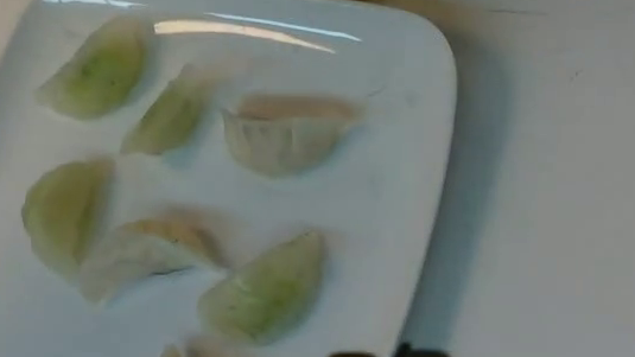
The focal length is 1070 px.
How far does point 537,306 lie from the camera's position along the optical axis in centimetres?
39.6

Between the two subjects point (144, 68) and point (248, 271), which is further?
point (144, 68)

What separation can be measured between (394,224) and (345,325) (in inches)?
1.73

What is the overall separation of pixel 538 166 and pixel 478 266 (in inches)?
1.80

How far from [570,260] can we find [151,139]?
7.60 inches

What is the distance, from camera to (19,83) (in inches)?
20.46

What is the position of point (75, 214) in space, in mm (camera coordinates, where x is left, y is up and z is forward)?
(106, -16, 476)

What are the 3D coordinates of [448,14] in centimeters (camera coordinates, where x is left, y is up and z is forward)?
(-5.6, 7.0, 45.9)

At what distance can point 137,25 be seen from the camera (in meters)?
0.507

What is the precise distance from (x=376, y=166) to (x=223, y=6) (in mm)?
113

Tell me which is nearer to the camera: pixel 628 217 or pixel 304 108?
pixel 628 217

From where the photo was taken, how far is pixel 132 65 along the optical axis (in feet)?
1.637

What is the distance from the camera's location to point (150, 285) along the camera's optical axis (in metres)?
0.459

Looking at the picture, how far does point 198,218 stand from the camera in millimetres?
463

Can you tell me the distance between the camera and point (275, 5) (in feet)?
1.570

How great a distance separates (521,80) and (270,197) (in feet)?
0.379

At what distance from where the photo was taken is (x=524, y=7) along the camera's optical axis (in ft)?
1.464

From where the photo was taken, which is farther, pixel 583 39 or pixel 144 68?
pixel 144 68

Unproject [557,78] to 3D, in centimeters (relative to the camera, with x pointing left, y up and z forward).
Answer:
(-9.6, 4.0, 42.8)

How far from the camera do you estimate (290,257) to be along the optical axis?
42.8cm

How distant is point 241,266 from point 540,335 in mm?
125
